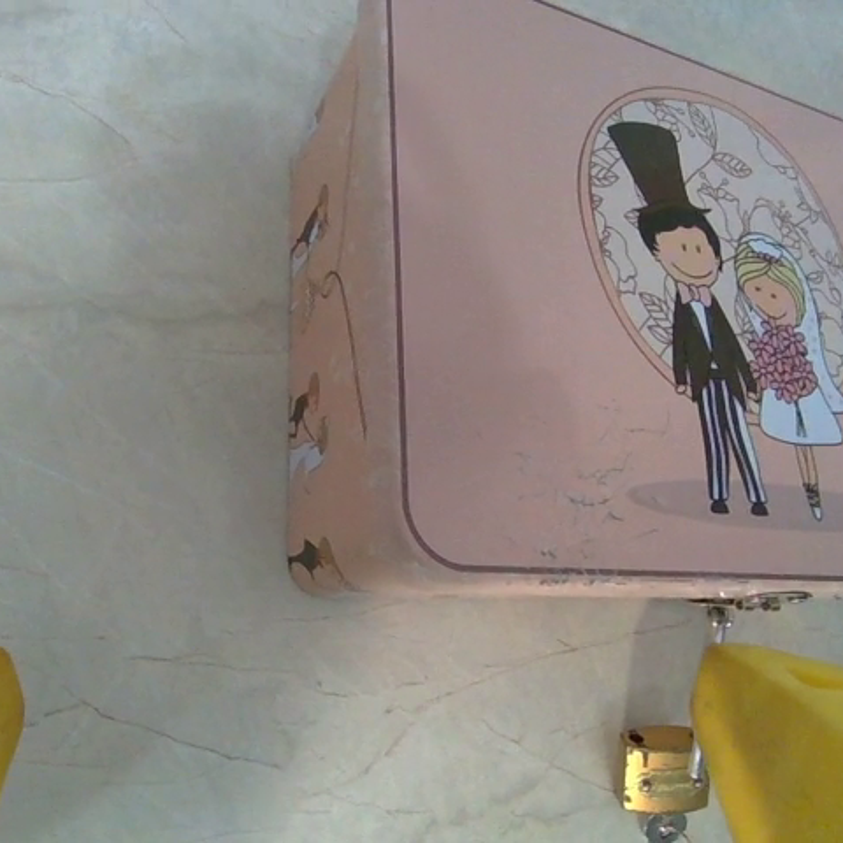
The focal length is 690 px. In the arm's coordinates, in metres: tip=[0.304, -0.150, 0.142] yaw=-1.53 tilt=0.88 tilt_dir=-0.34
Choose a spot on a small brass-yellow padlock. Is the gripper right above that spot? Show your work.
Small brass-yellow padlock: pixel (659, 785)
Going straight down, the gripper lands at: (181, 680)
Offset right in the image ≈ 0.159 m
Offset up in the image ≈ -0.036 m
Image right, in the arm's axes = (cos(yaw), sin(yaw)) = (cos(-1.53), sin(-1.53)) = (0.041, -0.999)
Image up, in the arm's axes = (-sin(yaw), cos(yaw)) = (0.999, 0.041)
Move = offset right × image right + offset up × image up = 0.159 × (0.041, -0.999) + (-0.036) × (0.999, 0.041) = (-0.029, -0.160) m
New position = tip + move = (0.304, -0.150) + (-0.029, -0.160) = (0.275, -0.310) m
Distance to move = √((-0.029)² + (-0.160)²) = 0.163 m
Lined up (within 0.02 m)? 0.163 ≥ 0.02, so no
